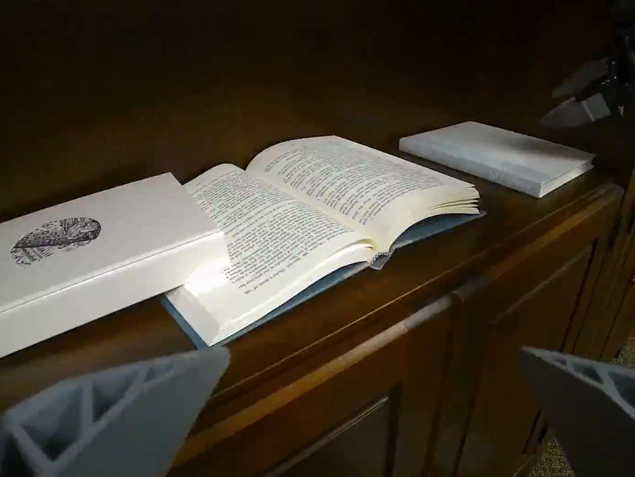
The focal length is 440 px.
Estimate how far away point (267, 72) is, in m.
0.510
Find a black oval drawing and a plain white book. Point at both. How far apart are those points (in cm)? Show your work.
Black oval drawing: pixel (63, 234), depth ~ 34.1 cm
Plain white book: pixel (520, 162), depth ~ 61.3 cm
Offset across the image ~ 47.5 cm
Depth offset = 61.3 - 34.1 = 27.2 cm
Straight-line distance = sqrt(offset across the image**2 + depth offset**2) = sqrt(47.5**2 + 27.2**2) = 54.7 cm
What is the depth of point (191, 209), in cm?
37.2
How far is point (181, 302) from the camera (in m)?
0.322
